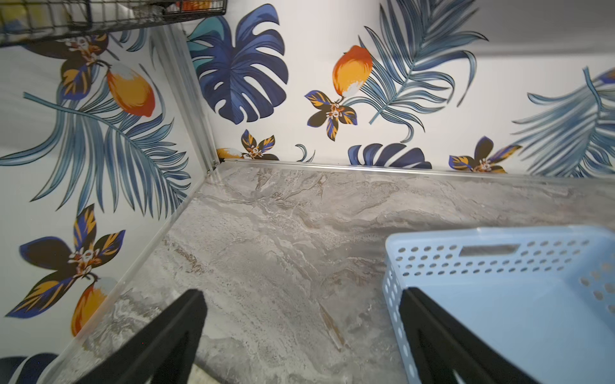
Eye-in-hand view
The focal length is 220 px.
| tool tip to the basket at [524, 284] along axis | 130 millimeters |
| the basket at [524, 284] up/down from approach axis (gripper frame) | 150 millimeters down |
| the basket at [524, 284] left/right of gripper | right |
